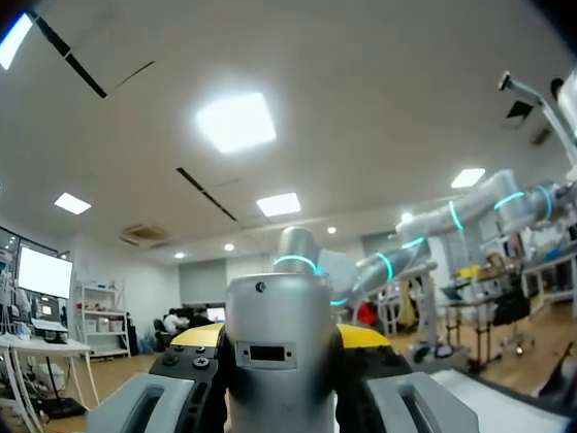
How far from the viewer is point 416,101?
1.74 metres

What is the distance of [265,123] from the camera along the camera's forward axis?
6.099 ft

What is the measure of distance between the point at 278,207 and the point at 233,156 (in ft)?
4.68

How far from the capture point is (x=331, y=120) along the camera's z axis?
2012 millimetres

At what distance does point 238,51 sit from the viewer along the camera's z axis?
4.007ft

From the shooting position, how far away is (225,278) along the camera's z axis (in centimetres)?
520.9

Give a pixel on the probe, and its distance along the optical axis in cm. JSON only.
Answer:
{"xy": [280, 390], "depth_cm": 7.1}

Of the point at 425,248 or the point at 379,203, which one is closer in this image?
the point at 425,248

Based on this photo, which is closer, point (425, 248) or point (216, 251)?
point (425, 248)

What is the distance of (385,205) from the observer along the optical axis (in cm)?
395.2

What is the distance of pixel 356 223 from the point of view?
450.7 cm

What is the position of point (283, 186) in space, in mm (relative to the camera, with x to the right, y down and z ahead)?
(-71, -424, 3028)

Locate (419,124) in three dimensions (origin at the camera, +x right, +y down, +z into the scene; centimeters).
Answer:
(150.8, -109.6, 204.2)

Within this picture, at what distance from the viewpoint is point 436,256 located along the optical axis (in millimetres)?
4531

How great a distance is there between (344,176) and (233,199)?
1.62m

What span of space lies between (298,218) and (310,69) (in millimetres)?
2849

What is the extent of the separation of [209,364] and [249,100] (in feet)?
6.07

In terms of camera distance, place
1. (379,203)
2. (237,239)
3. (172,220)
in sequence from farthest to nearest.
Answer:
(237,239) → (379,203) → (172,220)
